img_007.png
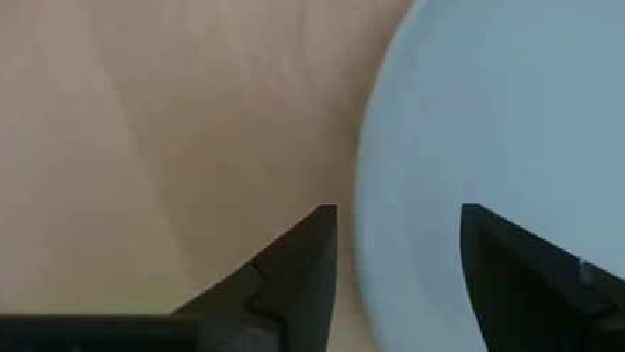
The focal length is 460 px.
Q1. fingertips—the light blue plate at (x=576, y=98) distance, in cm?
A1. 7.6 centimeters

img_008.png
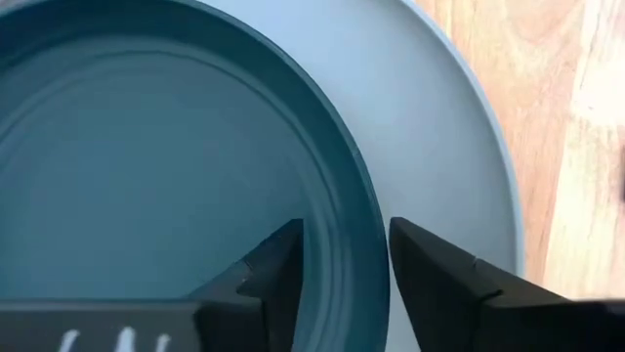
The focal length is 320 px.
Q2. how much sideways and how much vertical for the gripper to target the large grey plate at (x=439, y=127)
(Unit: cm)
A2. right 4.3 centimeters; up 3.0 centimeters

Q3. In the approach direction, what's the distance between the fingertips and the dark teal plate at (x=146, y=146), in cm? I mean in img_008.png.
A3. 4.0 centimeters

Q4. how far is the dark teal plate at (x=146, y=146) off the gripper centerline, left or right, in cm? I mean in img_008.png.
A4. left 8.5 centimeters

